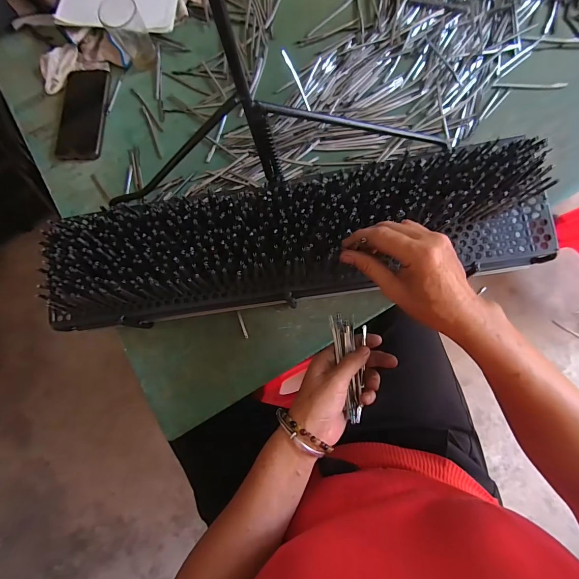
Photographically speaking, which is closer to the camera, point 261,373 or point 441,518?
point 441,518

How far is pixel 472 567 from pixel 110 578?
4.432 feet

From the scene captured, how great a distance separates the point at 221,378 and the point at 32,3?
0.770 m

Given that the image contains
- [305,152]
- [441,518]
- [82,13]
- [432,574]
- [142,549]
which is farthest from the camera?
[142,549]

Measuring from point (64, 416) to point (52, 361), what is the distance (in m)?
0.209

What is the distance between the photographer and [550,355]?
98.4cm

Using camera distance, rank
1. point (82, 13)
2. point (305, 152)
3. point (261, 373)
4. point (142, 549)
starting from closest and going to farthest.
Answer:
point (261, 373), point (305, 152), point (82, 13), point (142, 549)

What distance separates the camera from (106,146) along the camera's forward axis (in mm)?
535

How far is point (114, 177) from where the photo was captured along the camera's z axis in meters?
0.524

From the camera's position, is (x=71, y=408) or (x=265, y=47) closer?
(x=265, y=47)

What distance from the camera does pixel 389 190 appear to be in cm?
33.8

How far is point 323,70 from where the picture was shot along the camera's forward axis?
503 mm

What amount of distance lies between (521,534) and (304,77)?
1.976 feet

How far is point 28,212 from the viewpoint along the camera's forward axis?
45.97 inches

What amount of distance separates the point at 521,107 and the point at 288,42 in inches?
14.99

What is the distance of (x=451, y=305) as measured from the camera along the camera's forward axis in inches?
10.23

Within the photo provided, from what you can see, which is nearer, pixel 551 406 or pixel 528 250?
pixel 551 406

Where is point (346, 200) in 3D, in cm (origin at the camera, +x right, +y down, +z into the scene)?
(6.1, -9.5, 33.9)

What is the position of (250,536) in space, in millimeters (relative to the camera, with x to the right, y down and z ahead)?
(-37, 230, 294)

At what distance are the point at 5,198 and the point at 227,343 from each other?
45.58 inches

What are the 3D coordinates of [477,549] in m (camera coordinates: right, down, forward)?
(0.134, 0.185, 0.225)

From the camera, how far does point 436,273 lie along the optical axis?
0.250 m

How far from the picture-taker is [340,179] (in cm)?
34.8
